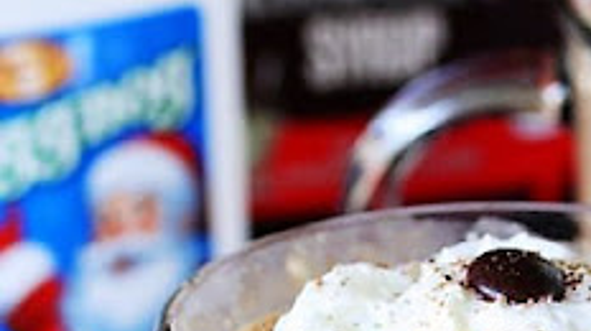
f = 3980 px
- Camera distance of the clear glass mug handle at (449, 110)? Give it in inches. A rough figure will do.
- 27 in
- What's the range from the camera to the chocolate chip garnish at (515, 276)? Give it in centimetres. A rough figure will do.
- 53 cm
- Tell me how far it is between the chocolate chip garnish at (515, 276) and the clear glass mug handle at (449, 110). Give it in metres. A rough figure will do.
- 0.16 m
